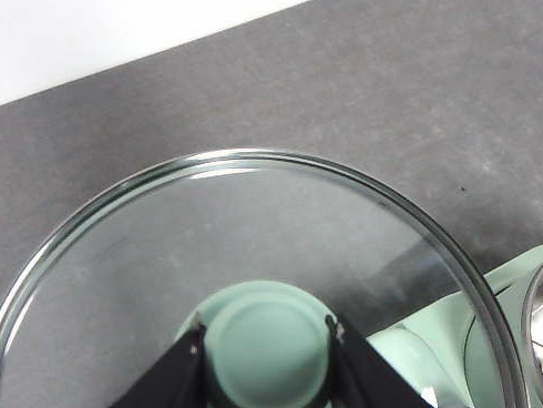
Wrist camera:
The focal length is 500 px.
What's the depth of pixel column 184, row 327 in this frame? Its depth is about 40.6 centimetres.
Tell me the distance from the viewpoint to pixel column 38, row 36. It's roughly 46.8 centimetres from the lens.
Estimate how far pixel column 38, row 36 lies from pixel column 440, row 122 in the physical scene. About 40.8 centimetres, straight-line.
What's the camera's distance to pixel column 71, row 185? Around 47.9 centimetres.
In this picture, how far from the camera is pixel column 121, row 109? It's roughly 52.2 centimetres from the lens.
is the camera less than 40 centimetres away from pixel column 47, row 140 Nope
